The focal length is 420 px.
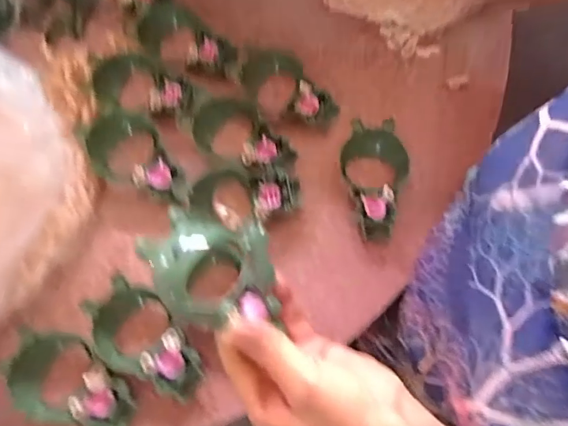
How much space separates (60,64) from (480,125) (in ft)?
1.336

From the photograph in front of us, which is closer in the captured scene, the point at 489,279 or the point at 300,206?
the point at 489,279

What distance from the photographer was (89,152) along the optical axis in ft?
1.140

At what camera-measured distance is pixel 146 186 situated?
1.142 ft

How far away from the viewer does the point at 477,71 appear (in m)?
0.407

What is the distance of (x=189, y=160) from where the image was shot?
14.84 inches

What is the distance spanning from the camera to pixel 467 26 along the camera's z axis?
1.334 feet

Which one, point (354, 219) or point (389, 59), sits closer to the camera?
point (354, 219)

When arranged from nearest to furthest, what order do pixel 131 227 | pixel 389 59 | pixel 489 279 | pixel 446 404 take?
pixel 489 279 → pixel 446 404 → pixel 131 227 → pixel 389 59

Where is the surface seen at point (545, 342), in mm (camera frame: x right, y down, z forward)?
(123, 61, 196)

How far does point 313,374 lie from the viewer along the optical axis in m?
0.233

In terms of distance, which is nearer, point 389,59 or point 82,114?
point 82,114

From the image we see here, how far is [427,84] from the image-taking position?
0.410 m

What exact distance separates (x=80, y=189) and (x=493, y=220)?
0.304 metres

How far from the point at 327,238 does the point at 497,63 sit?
0.241m

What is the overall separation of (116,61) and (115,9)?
0.069 m

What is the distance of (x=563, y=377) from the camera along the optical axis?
185 millimetres

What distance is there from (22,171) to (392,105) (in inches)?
12.72

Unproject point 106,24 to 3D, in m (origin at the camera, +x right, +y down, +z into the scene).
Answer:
(-0.172, -0.183, 0.405)

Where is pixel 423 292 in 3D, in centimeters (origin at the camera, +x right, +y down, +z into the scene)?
(10.7, 6.1, 31.9)

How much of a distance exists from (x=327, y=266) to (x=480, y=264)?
131 millimetres

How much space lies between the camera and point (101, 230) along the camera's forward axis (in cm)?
34.6

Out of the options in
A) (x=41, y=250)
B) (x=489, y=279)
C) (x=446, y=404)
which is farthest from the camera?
(x=41, y=250)
